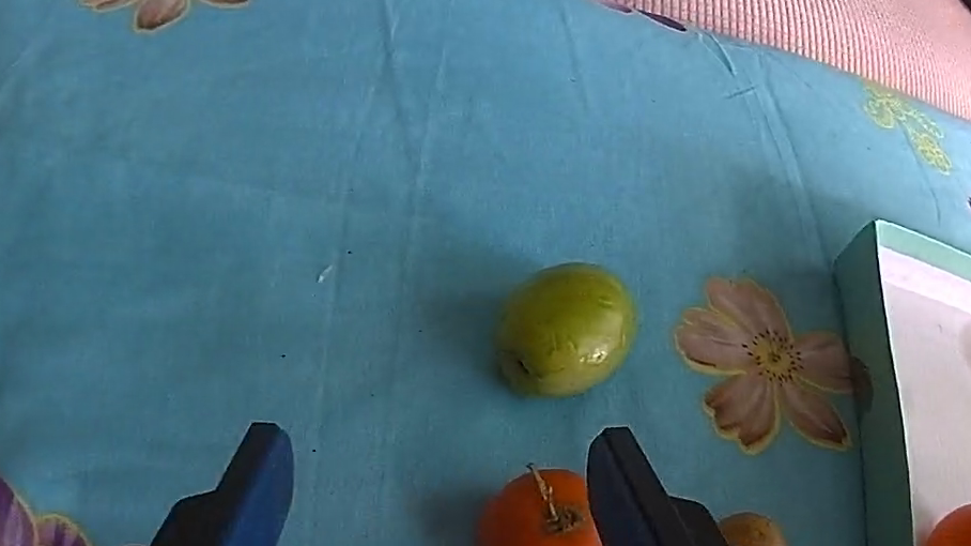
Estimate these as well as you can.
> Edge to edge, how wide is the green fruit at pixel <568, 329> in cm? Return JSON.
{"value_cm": 4.1}
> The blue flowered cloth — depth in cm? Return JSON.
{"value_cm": 19.5}
